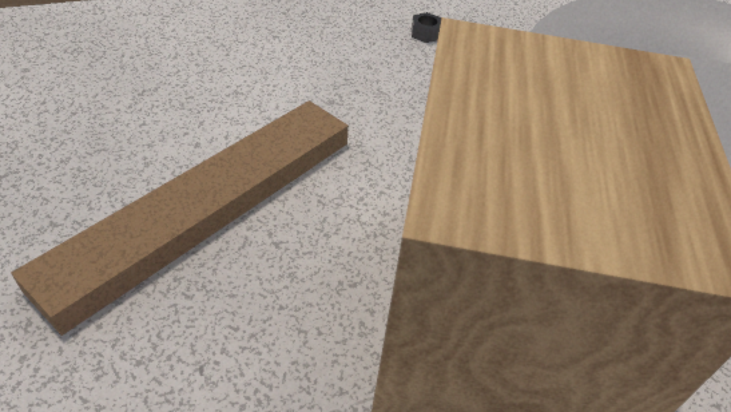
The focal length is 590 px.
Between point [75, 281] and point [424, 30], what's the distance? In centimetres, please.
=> 17 cm
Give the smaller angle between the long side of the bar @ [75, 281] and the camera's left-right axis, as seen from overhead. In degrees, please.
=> 48°
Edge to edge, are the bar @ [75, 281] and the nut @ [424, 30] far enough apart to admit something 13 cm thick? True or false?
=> false
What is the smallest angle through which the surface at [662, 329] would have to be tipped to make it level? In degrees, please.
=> 90°
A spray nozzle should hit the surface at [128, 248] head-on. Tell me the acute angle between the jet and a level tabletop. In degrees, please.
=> 90°
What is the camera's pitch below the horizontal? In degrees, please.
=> 47°
